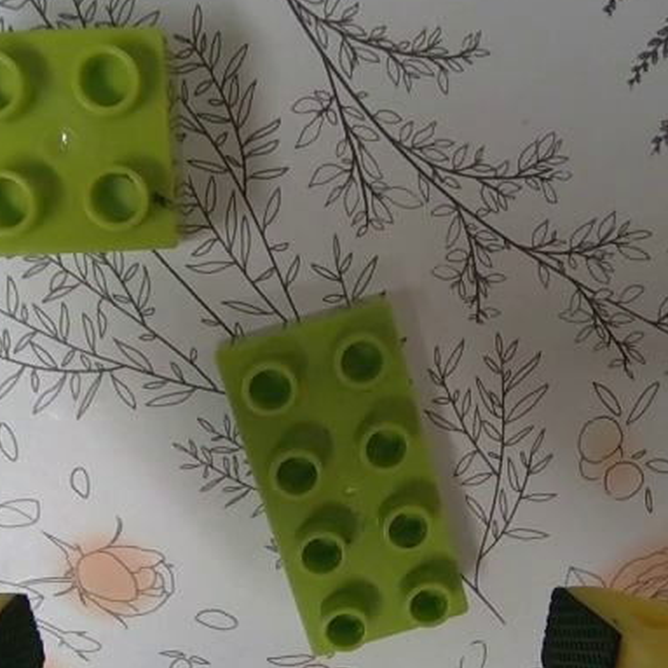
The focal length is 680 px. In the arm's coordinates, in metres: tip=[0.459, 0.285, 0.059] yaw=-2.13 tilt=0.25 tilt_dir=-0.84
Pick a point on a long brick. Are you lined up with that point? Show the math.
Long brick: pixel (342, 473)
Where the gripper would land: (279, 527)
Gap right in the image ≈ 0.011 m
Gap up in the image ≈ 0.011 m
Image right, in the arm's axes = (cos(yaw), sin(yaw)) = (cos(-2.13), sin(-2.13)) = (-0.531, -0.848)
Image up, in the arm's axes = (-sin(yaw), cos(yaw)) = (0.848, -0.531)
Move = gap right · image right + gap up · image up = 0.011 · (-0.531, -0.848) + 0.011 · (0.848, -0.531) = (0.003, -0.015) m
Target = tip + move = (0.459, 0.285) + (0.003, -0.015) = (0.462, 0.270) m
Length of the move = √(0.003² + (-0.015)²) = 0.015 m
Lined up (within 0.02 m)? 0.015 < 0.02, so yes
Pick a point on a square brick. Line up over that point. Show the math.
Square brick: pixel (60, 142)
Where the gripper would land: (279, 527)
Gap right in the image ≈ -0.032 m
Gap up in the image ≈ 0.066 m
Image right, in the arm's axes = (cos(yaw), sin(yaw)) = (cos(-2.13), sin(-2.13)) = (-0.531, -0.848)
Image up, in the arm's axes = (-sin(yaw), cos(yaw)) = (0.848, -0.531)
Move = gap right · image right + gap up · image up = -0.032 · (-0.531, -0.848) + 0.066 · (0.848, -0.531) = (0.073, -0.008) m
Target = tip + move = (0.459, 0.285) + (0.073, -0.008) = (0.532, 0.277) m
Length of the move = √(0.073² + (-0.008)²) = 0.073 m
Lined up to begin with (within 0.02 m)? 0.073 ≥ 0.02, so no
